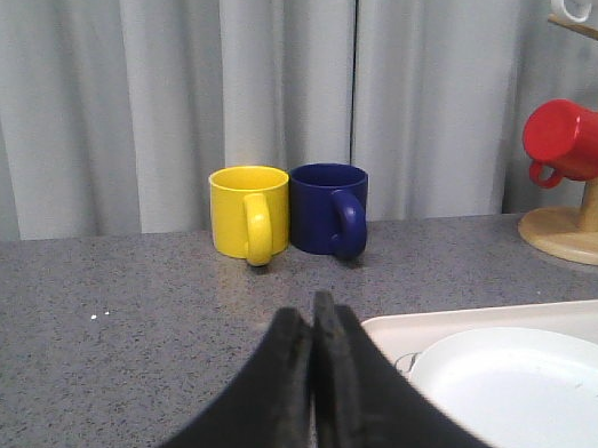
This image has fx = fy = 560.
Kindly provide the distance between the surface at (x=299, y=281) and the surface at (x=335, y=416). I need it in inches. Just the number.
18.9

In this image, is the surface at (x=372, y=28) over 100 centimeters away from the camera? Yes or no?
no

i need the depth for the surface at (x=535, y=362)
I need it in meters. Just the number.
0.430

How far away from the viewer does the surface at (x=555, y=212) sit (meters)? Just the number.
0.698

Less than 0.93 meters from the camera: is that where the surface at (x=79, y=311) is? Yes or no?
yes

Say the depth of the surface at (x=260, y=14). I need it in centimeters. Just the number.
61.3

